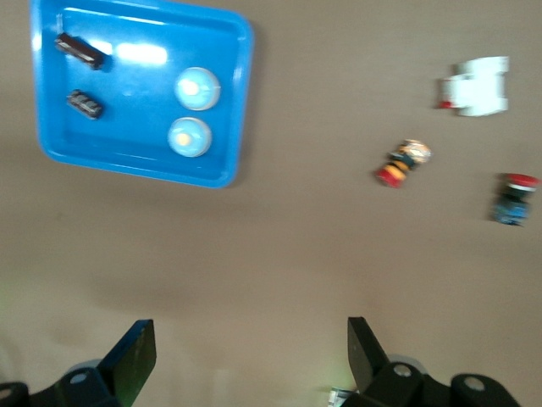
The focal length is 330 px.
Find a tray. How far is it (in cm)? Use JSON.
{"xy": [229, 175], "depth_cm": 53.5}
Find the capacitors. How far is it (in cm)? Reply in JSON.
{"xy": [81, 48], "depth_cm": 50.2}
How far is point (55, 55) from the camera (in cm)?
51.8
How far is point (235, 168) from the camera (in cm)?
53.1
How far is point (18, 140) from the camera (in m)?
0.579
